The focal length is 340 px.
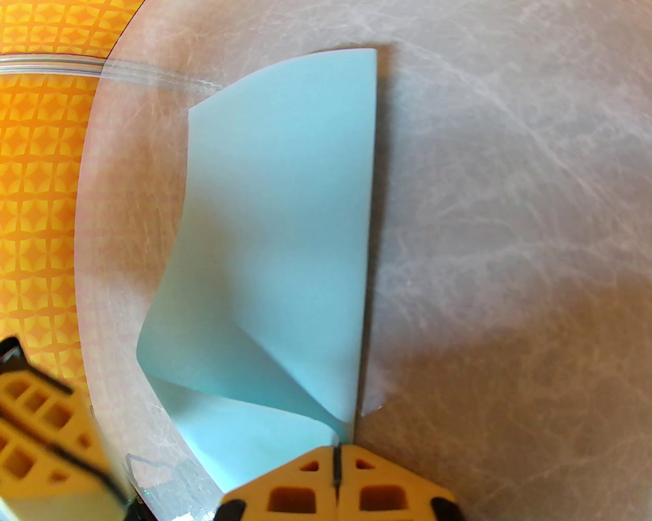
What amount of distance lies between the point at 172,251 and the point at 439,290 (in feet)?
0.402

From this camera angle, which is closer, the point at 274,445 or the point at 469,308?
the point at 469,308

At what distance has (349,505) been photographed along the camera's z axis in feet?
0.197

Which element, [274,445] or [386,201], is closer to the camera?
[386,201]

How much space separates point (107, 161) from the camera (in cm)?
27.7

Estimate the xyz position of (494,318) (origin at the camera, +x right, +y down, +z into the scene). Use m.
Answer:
(0.034, 0.008, 0.064)

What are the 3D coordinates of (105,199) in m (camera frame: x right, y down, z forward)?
(-0.219, -0.078, 0.271)

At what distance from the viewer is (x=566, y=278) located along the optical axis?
0.053m

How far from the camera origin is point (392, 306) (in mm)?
79

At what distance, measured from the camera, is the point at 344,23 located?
0.082 m

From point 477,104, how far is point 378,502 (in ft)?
0.319

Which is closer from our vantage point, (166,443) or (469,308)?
(469,308)

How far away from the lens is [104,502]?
0.183 ft

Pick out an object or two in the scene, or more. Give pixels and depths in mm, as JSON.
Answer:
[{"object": "paper", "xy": [275, 228], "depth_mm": 99}]

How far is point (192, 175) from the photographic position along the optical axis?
0.437 feet

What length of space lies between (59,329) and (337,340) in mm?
689

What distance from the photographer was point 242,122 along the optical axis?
0.109 meters

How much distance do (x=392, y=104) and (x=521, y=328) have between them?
0.060 meters
